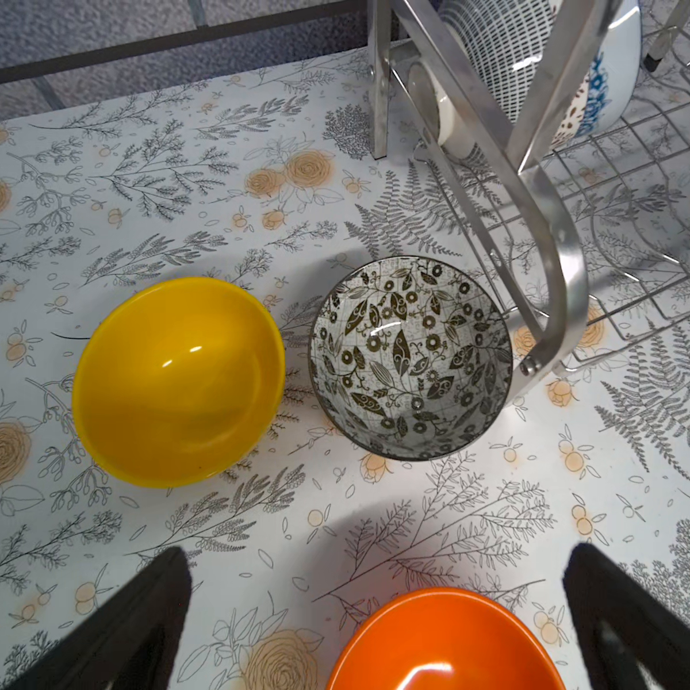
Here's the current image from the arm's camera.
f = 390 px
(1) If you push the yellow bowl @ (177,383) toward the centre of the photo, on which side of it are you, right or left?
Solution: left
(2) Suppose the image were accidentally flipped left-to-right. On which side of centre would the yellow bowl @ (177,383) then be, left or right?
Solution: right
